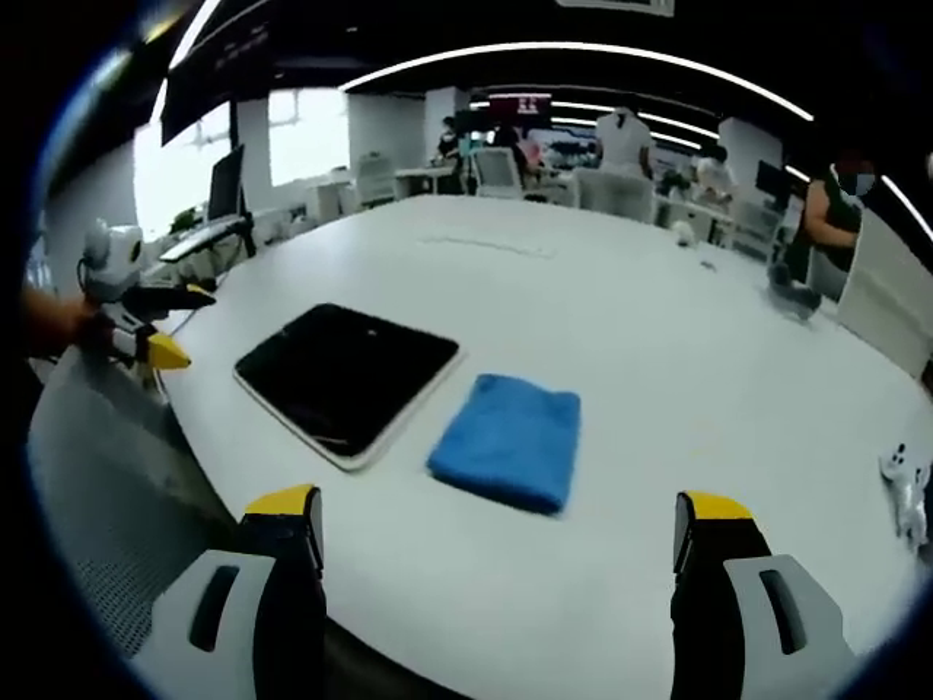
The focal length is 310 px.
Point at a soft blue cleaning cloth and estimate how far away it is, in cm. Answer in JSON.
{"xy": [506, 448], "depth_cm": 19.4}
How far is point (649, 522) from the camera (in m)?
0.157
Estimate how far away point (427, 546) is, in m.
0.152
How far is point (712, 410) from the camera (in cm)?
23.1
